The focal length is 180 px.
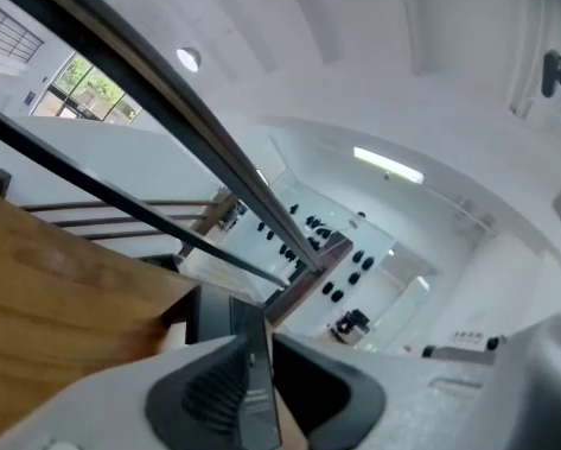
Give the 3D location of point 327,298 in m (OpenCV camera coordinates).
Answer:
(0.876, 1.296, 3.036)

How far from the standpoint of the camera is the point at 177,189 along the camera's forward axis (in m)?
1.740

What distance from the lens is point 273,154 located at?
4.003 meters

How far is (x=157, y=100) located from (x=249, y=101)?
137.87 inches

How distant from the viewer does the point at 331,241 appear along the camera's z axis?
4.231ft

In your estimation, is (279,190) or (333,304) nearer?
(333,304)

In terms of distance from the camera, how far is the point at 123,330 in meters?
0.153

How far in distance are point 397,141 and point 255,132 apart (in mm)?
2556

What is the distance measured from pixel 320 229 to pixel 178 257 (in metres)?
2.714

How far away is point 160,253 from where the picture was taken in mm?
1763

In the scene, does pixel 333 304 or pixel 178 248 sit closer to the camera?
pixel 178 248

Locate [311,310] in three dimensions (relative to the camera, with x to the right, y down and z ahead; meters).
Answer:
(0.589, 1.525, 3.021)

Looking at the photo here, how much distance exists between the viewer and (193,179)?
1841mm

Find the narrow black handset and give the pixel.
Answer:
(254, 386)

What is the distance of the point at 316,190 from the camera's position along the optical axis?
13.435 feet

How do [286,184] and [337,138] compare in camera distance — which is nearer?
[337,138]

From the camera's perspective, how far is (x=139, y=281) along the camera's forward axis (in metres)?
0.238

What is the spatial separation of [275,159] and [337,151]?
1.383m
